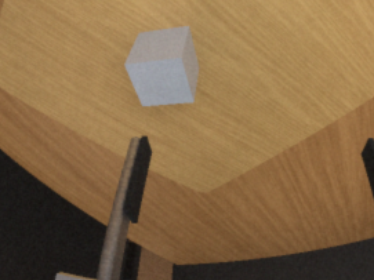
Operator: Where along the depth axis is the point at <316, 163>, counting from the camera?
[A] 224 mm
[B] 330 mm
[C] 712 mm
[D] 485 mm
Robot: [B] 330 mm
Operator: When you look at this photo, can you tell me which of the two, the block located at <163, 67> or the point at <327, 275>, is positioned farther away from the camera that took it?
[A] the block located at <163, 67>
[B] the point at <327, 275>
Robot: [B] the point at <327, 275>
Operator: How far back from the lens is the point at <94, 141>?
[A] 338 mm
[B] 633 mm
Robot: [A] 338 mm
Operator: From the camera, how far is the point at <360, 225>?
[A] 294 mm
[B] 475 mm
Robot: [B] 475 mm
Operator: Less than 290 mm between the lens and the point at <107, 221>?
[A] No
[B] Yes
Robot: [A] No
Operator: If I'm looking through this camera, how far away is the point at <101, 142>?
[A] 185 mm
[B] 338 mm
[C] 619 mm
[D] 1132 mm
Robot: [B] 338 mm
